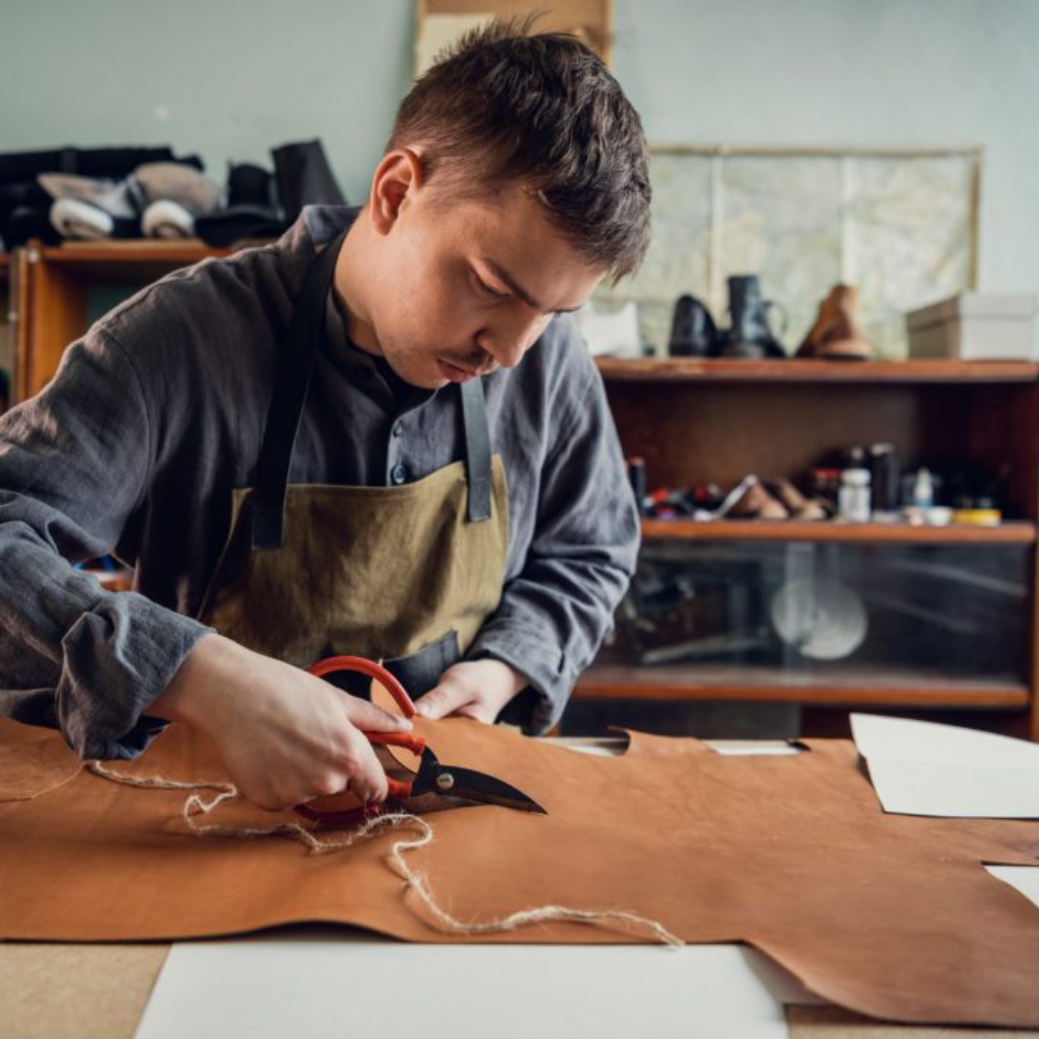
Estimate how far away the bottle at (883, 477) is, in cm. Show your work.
Edge pixels: (882, 442), (886, 512)
Actual size across the view ≈ 18.6 cm
Size in the image = sqrt((886 - 882)^2 + (512 - 442)^2) = 70 px
Focal length ≈ 990 px
Distance from the camera = focal length * actual size / size in the image = 990 * 18.6 / 70 = 263.1 cm
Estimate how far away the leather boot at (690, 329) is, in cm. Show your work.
Edge pixels: (692, 294), (692, 358)
Actual size across the view ≈ 16.7 cm
Size in the image = 358 - 294 = 64 px
Distance from the camera = focal length * actual size / size in the image = 990 * 16.7 / 64 = 258.3 cm
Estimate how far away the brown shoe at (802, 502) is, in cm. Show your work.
Edge pixels: (771, 483), (827, 518)
Actual size across the view ≈ 17.5 cm
Size in the image = sqrt((827 - 771)^2 + (518 - 483)^2) = 66 px
Distance from the camera = focal length * actual size / size in the image = 990 * 17.5 / 66 = 262.5 cm
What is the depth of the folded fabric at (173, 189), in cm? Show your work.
Edge pixels: (129, 180), (224, 195)
Actual size across the view ≈ 25.4 cm
Size in the image = sqrt((224 - 129)^2 + (195 - 180)^2) = 96 px
Distance from the camera = focal length * actual size / size in the image = 990 * 25.4 / 96 = 261.9 cm
